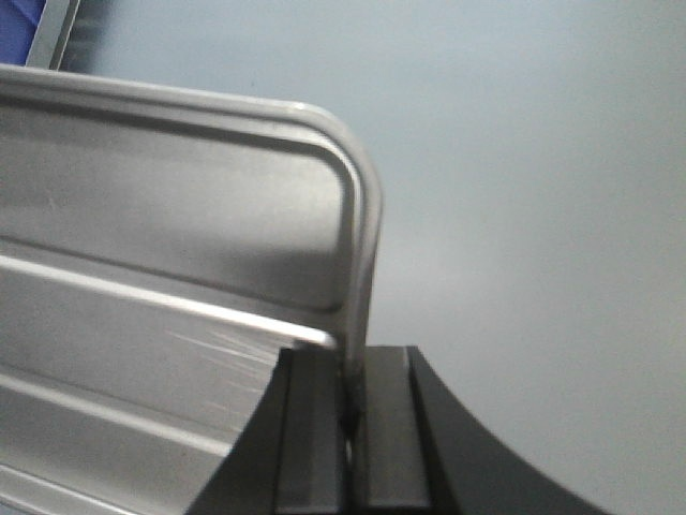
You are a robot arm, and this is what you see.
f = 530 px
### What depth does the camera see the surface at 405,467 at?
8.2 centimeters.

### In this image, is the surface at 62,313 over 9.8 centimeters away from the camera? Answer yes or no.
Yes.

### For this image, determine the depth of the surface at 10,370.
16.0 centimeters.

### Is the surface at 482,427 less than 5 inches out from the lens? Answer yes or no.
Yes.

